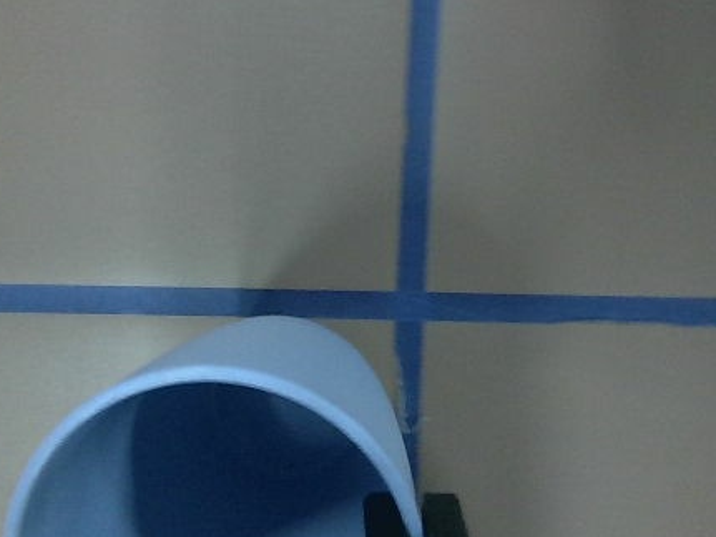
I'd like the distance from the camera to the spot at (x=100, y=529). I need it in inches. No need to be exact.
7 inches, roughly.
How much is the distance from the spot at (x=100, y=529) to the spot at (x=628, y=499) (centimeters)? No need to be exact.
Roughly 18 centimeters in a straight line.
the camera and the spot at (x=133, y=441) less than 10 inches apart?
yes
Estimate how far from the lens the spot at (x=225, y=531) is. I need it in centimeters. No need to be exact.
Maybe 21 centimeters.
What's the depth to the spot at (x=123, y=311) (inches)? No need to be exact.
10 inches or so.
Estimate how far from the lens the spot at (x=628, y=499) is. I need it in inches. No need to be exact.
Estimated at 11 inches.
